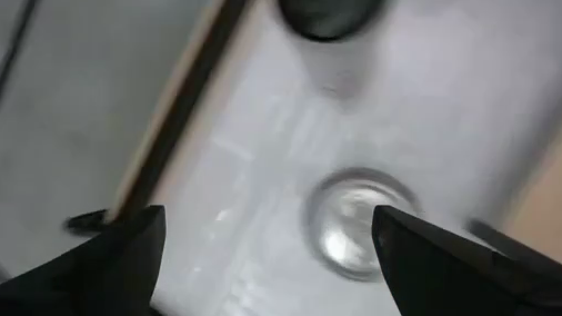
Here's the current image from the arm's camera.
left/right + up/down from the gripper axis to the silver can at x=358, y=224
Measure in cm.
right: 9.5 centimetres, down: 10.1 centimetres
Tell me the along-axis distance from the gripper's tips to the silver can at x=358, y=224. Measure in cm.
about 17.0 centimetres
